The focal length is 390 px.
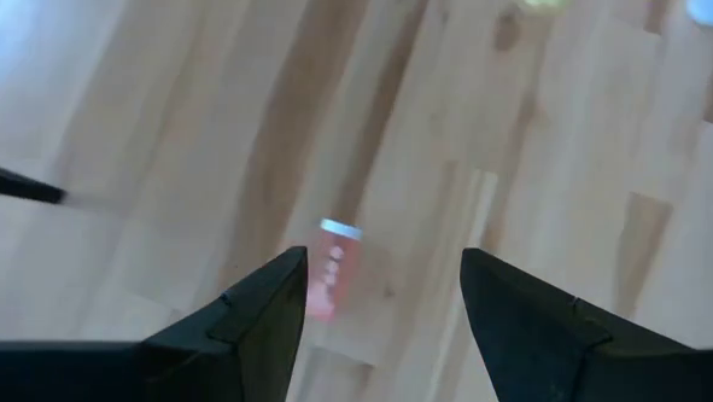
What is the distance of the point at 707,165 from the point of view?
0.28 meters

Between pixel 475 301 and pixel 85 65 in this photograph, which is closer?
pixel 475 301

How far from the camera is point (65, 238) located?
27.5cm

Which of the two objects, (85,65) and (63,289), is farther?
(85,65)

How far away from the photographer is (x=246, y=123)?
0.941 ft

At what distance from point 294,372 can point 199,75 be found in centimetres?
22.5

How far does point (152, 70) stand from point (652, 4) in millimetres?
390

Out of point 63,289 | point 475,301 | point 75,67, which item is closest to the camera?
point 475,301

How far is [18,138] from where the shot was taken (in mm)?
283

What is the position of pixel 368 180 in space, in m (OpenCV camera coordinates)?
(0.009, -0.015, 0.282)

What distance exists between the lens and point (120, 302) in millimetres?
270

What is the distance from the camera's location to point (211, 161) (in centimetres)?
28.3

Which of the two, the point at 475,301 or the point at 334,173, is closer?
the point at 475,301

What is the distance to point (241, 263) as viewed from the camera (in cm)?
27.3

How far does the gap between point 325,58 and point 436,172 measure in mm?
119

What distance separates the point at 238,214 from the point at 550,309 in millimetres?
240

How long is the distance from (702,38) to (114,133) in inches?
17.83

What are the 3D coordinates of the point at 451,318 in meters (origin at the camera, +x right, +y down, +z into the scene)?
(0.066, 0.081, 0.269)

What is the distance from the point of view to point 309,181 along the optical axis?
28.1cm

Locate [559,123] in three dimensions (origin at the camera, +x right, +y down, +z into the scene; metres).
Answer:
(0.150, -0.057, 0.288)

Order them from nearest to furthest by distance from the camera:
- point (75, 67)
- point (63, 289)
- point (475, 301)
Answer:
1. point (475, 301)
2. point (63, 289)
3. point (75, 67)

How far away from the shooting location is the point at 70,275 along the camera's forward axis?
271 millimetres

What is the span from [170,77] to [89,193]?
10.3 cm
